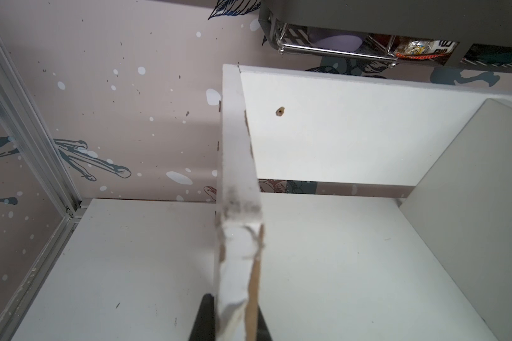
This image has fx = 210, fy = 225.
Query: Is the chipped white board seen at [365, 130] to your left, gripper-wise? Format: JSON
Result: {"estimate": false}
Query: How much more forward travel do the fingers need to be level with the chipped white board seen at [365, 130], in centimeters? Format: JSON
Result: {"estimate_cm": 9.6}
